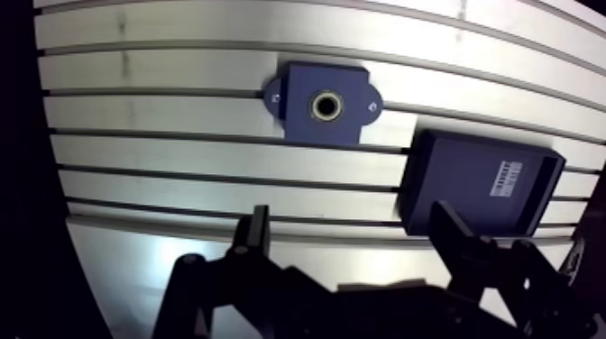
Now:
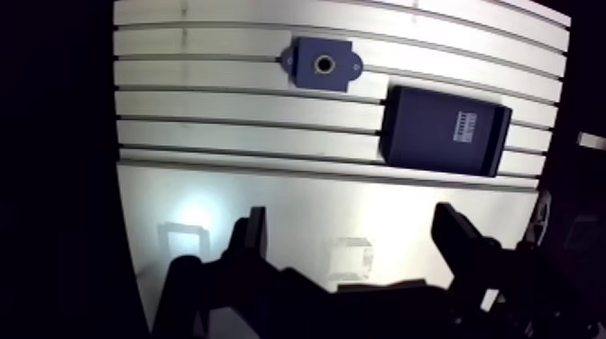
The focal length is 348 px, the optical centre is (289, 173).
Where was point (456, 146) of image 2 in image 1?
[492, 201]
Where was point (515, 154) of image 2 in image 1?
[555, 203]
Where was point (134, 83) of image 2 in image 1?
[72, 126]
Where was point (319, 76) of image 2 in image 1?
[319, 123]
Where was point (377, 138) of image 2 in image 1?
[394, 195]
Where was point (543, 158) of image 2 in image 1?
[584, 204]
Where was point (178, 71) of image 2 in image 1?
[123, 111]
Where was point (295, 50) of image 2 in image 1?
[283, 84]
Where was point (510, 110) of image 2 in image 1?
[564, 159]
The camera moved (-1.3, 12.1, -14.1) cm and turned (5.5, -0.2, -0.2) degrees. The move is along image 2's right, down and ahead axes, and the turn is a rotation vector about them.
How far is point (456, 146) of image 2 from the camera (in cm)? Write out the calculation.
Match in image 1: (492, 201)
Lens distortion: too large to triangulate
Depth ≈ 53.2 cm
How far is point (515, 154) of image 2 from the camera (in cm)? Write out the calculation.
Match in image 1: (555, 203)
Lens distortion: too large to triangulate
Depth ≈ 54.3 cm
